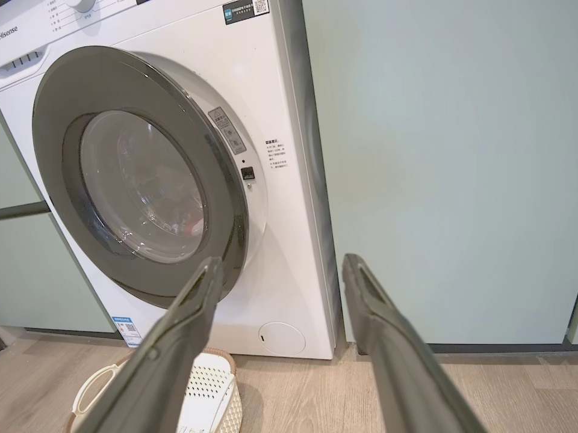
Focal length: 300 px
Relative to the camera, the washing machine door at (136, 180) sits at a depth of 59.3 cm.
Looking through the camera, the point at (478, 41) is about 37.6 cm away.
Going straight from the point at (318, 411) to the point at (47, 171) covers 72.5 cm.
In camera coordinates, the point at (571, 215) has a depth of 44.8 cm.
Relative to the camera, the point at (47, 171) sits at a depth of 55.7 cm.
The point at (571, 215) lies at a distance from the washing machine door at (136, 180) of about 76.3 cm.
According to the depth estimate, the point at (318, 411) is 59.4 cm from the camera.
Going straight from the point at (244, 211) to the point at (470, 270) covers 40.6 cm.
